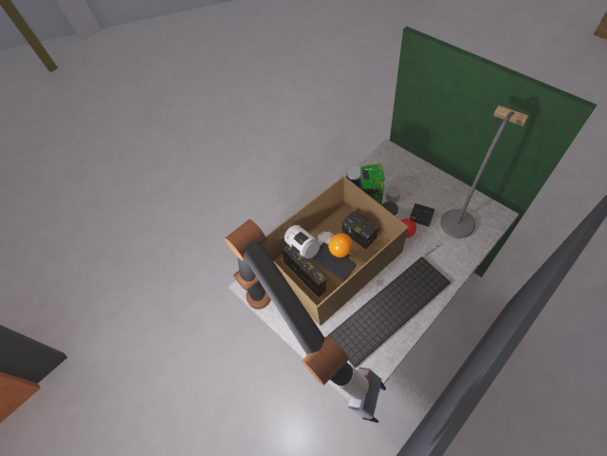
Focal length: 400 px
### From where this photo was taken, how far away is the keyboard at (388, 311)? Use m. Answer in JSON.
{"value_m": 1.32}

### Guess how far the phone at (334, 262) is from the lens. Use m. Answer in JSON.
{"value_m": 1.34}

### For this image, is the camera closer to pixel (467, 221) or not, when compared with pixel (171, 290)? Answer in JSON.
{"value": true}

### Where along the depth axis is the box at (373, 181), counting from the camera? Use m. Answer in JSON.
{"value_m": 1.38}

